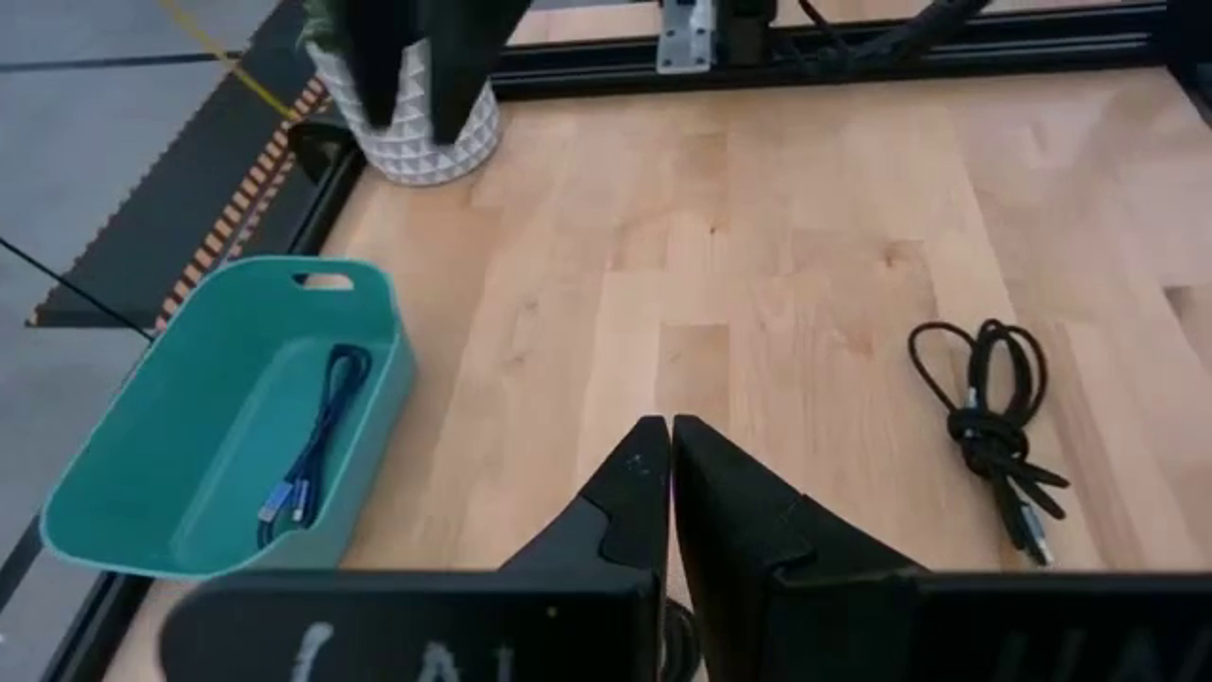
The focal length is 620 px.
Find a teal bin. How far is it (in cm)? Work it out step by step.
Location: (182, 461)
Edges: (175, 577), (302, 259)
Apparent size = √((302 − 175)² + (577 − 259)²) = 342 px
Physical size ≈ 20.8 cm
Distance from the camera = focal length × physical size / apparent size = 620 × 20.8 / 342 = 37.7 cm
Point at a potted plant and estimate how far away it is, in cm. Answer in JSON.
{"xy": [419, 161], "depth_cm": 53.3}
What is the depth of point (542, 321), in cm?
45.0
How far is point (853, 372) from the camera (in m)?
0.39
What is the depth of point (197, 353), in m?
0.40
